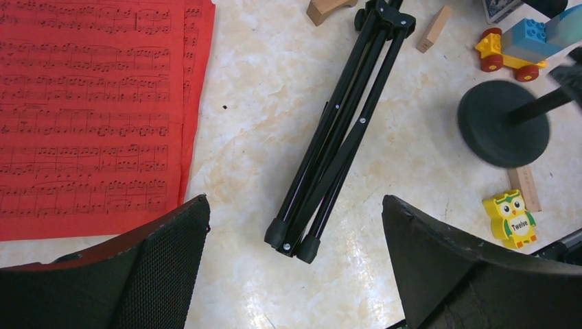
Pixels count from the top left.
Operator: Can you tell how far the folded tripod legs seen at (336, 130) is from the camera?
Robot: 317mm
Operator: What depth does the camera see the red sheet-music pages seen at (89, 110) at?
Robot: 314mm
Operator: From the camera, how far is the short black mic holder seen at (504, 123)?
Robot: 326mm
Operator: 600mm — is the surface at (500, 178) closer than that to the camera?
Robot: yes
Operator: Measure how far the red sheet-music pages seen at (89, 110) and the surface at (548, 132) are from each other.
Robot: 507mm
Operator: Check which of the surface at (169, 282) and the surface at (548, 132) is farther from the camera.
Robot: the surface at (548, 132)
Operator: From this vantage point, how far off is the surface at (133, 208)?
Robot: 300mm
